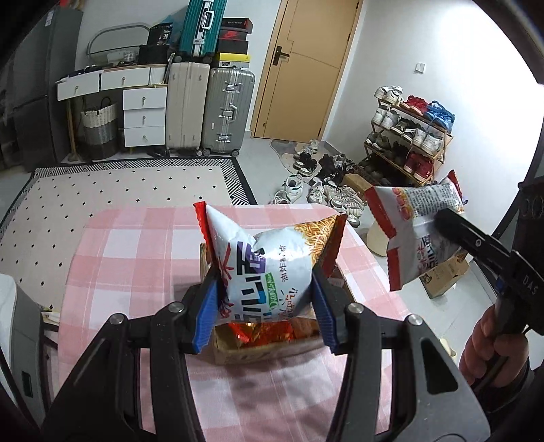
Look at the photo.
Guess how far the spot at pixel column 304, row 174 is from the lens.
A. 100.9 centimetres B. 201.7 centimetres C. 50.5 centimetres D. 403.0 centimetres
B. 201.7 centimetres

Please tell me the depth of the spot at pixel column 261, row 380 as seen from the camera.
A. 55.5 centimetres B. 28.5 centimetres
B. 28.5 centimetres

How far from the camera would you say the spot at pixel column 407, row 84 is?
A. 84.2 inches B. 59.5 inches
B. 59.5 inches

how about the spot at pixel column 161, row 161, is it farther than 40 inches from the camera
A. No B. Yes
B. Yes

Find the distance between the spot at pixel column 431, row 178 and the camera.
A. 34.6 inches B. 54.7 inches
B. 54.7 inches

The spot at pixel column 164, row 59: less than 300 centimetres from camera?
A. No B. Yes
B. Yes

